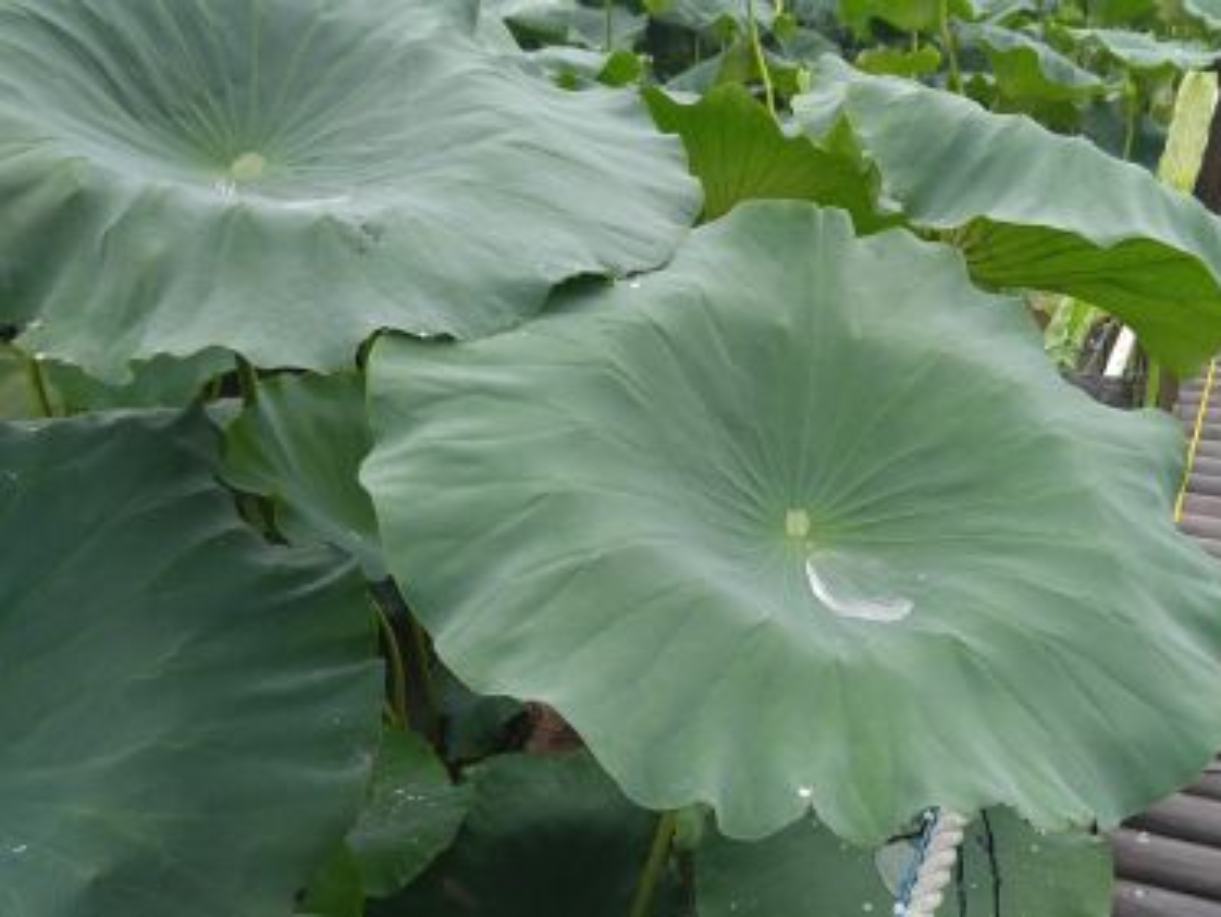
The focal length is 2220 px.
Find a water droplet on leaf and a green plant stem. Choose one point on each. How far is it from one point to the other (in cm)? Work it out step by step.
Water droplet on leaf: at (856, 585), depth ~ 133.3 cm
Green plant stem: at (393, 664), depth ~ 158.5 cm
Difference in the image plane ~ 33.4 cm
Depth difference = 158.5 - 133.3 = 25.2 cm
Straight-line distance = sqrt(difference in the image plane**2 + depth difference**2) = sqrt(33.4**2 + 25.2**2) = 41.8 cm
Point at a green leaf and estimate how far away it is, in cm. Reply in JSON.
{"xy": [808, 543], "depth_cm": 135.7}
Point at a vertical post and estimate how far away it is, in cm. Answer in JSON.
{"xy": [1209, 187], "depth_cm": 349.2}
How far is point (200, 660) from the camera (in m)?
1.321
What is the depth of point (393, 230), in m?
1.350
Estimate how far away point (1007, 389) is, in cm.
143.4
